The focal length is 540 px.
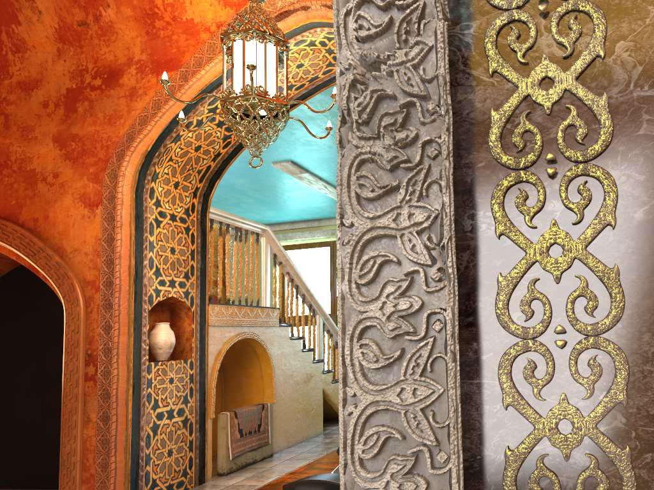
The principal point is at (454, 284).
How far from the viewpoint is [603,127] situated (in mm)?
1076

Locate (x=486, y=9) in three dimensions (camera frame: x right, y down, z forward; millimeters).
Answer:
(51, -585, 1157)

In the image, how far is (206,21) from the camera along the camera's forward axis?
5.06 metres

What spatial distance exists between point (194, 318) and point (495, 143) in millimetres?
5668

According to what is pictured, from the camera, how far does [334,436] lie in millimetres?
8454

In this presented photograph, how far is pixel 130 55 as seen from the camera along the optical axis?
5.26 metres

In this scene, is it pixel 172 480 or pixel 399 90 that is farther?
pixel 172 480

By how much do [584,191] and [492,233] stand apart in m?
0.20

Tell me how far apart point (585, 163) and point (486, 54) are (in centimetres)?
32

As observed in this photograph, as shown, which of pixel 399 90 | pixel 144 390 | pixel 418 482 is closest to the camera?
pixel 418 482

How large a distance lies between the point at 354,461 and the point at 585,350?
1.60ft

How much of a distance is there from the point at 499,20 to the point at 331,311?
1243cm

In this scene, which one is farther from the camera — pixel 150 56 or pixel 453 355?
pixel 150 56

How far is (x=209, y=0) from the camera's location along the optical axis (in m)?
4.97

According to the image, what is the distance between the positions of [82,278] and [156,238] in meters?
0.73

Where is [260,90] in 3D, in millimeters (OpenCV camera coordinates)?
(-1363, -1313, 3696)

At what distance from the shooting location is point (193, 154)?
5706 mm

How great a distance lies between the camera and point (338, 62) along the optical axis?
3.66 ft

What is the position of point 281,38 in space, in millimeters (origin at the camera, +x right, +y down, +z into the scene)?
(-1278, -1733, 3839)

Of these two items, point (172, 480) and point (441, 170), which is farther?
point (172, 480)

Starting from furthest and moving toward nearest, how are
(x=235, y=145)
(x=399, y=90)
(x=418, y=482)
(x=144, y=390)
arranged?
(x=235, y=145), (x=144, y=390), (x=399, y=90), (x=418, y=482)

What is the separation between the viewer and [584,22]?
1110 mm

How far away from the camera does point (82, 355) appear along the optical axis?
5.08m
